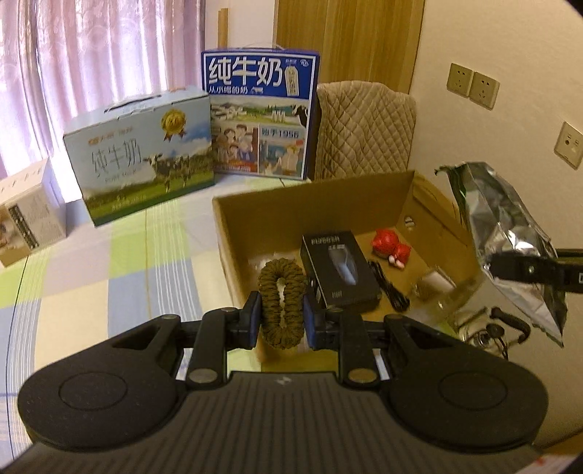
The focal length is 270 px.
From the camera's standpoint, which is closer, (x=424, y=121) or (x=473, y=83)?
(x=473, y=83)

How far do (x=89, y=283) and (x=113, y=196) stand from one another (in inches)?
6.68

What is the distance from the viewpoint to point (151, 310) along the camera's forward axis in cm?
34.1

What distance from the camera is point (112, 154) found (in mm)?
387

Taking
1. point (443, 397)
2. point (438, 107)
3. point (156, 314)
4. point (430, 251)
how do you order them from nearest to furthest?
point (443, 397) → point (156, 314) → point (430, 251) → point (438, 107)

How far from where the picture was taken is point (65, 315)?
30.6 cm

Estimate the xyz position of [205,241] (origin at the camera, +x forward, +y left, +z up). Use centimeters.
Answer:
(44.6, 13.3, -1.4)

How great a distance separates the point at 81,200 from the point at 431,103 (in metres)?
1.023

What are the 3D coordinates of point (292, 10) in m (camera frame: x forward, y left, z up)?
(0.459, -0.017, 0.497)

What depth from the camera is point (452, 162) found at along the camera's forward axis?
0.718m

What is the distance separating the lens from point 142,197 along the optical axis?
477 millimetres

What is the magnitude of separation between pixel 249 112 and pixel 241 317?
483mm

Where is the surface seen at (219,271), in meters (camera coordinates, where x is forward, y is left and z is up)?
(0.404, 0.098, -0.057)

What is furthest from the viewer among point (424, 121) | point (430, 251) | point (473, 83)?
point (424, 121)

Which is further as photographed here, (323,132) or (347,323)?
(323,132)

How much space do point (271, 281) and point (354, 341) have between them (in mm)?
81

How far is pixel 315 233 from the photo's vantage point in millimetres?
429

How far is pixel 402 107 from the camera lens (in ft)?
2.380

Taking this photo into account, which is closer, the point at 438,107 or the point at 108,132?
the point at 108,132

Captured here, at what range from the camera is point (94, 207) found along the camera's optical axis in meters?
0.421

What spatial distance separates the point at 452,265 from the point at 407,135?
0.584m

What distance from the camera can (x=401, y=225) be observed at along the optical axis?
19.15 inches

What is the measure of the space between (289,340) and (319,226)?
30.3 centimetres
